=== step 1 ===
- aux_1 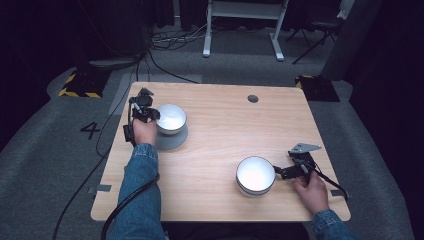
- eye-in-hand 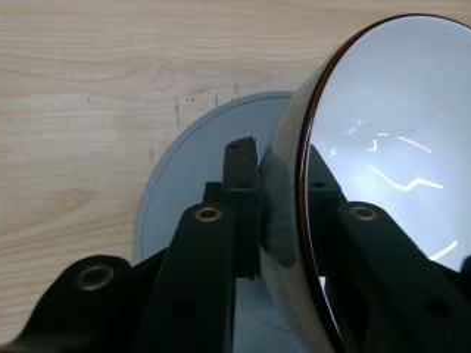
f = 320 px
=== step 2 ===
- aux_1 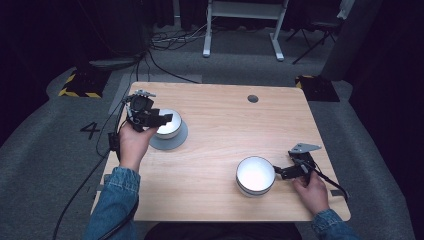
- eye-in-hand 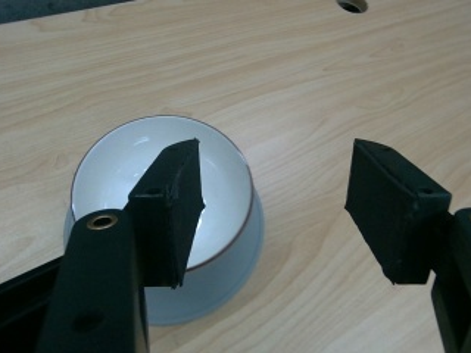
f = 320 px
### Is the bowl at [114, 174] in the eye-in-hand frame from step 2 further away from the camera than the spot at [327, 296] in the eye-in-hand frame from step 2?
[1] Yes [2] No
2

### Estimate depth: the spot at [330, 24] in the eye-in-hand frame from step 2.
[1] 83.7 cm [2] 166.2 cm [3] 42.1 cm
3

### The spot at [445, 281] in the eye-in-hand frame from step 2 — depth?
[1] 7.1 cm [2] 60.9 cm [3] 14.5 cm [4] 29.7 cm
1

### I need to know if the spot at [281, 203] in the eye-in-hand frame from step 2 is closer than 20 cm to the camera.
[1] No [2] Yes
1

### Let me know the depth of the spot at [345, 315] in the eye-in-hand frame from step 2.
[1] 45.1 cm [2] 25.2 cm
2

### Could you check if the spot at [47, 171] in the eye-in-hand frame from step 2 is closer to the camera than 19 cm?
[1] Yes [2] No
2

